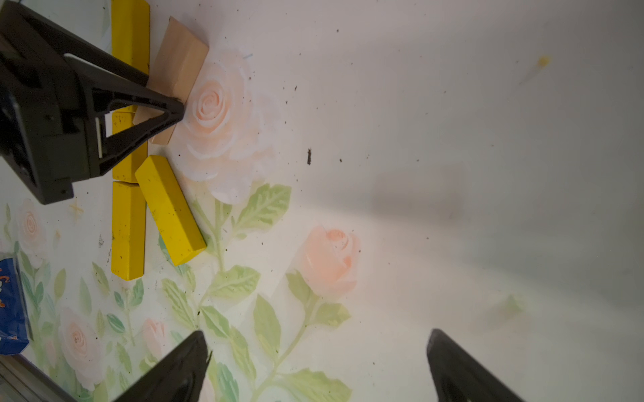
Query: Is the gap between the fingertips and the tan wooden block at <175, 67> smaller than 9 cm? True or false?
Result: false
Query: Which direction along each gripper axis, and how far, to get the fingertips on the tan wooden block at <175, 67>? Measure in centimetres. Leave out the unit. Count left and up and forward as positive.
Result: [11.9, 10.3, 15.5]
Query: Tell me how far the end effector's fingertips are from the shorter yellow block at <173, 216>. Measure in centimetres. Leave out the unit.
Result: 16.7
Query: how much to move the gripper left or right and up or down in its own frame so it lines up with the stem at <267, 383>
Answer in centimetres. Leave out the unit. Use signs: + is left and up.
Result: [4.3, -12.3]
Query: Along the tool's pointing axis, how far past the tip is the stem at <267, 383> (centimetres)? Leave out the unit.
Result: 4.8
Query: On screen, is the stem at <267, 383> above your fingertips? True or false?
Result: false
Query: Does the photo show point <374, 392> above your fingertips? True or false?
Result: false
